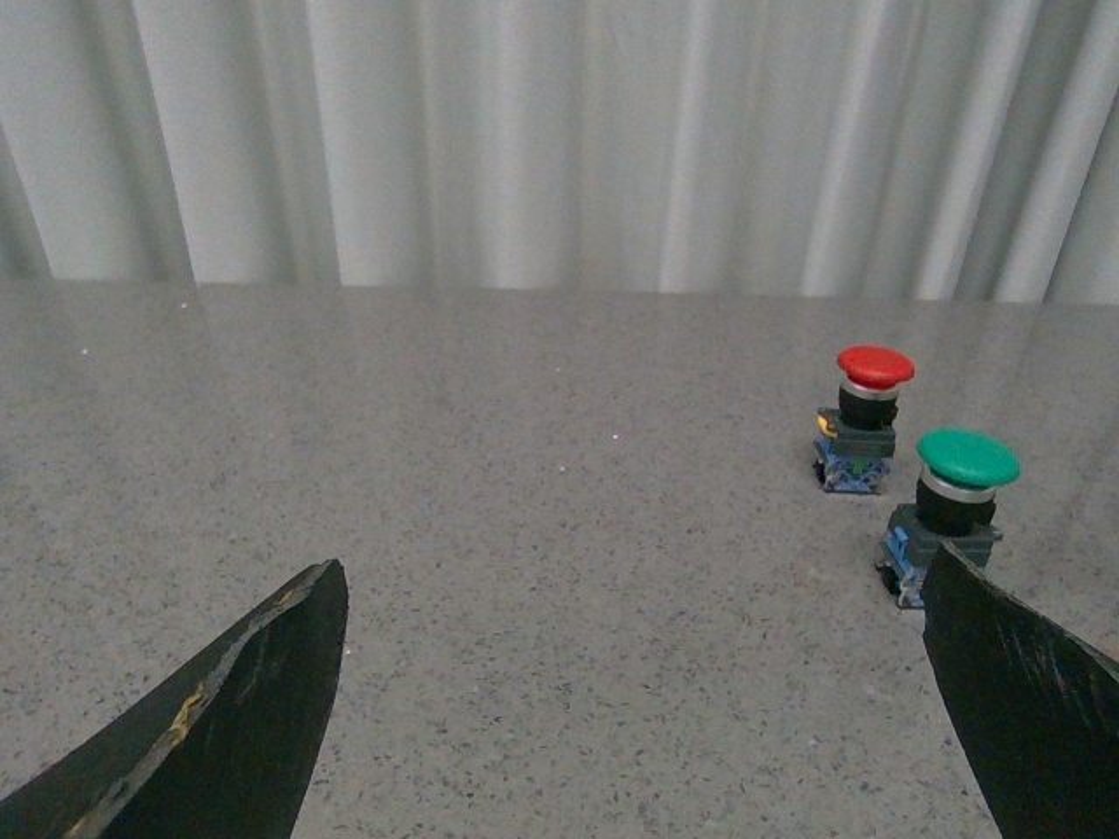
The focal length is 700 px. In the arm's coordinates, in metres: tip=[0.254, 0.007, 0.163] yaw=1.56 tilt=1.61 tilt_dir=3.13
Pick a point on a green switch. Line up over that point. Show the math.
Green switch: pixel (955, 511)
Where the gripper would land: below the image
Gap right in the image ~ 0.156 m
Gap up in the image ~ 0.156 m
Image right, in the arm's axes = (cos(yaw), sin(yaw)) = (cos(1.56), sin(1.56)) = (0.011, 1.000)
Image up, in the arm's axes = (-sin(yaw), cos(yaw)) = (-1.000, 0.011)
Move = gap right * image right + gap up * image up = 0.156 * (0.011, 1.000) + 0.156 * (-1.000, 0.011) = (-0.154, 0.158) m
Target = tip + move = (0.254, 0.007) + (-0.154, 0.158) = (0.100, 0.165) m
Distance to move = sqrt((-0.154)**2 + 0.158**2) = 0.221 m
Already lined up (within 0.02 m)? 0.221 >= 0.02, so no
